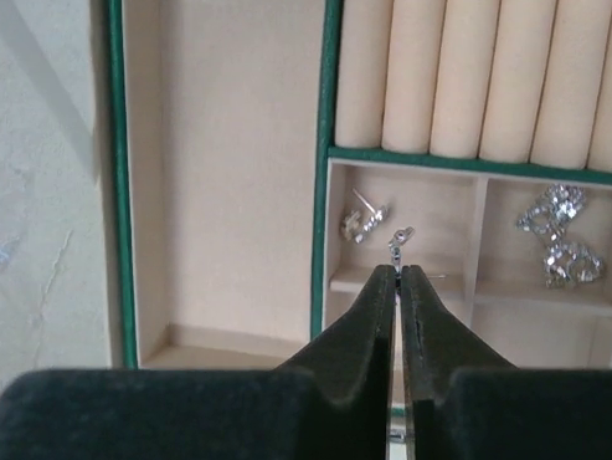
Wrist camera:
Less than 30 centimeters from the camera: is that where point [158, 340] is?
yes
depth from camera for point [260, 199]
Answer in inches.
around 8 inches
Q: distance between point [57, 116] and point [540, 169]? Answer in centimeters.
around 20 centimeters
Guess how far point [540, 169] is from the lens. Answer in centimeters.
around 15 centimeters
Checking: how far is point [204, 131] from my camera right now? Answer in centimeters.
around 19 centimeters
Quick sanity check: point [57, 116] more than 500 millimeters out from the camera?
no
